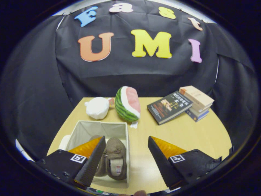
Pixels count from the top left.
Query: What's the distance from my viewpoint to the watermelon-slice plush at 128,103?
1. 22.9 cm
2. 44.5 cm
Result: 2
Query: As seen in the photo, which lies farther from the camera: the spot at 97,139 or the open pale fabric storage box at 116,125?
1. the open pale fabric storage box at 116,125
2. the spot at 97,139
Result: 1
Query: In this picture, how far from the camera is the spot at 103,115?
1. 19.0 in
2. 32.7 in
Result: 1
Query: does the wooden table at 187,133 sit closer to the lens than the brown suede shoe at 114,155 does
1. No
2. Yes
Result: 1
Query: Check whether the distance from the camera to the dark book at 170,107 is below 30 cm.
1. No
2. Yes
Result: 1
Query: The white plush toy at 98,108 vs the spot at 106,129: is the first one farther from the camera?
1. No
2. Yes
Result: 2
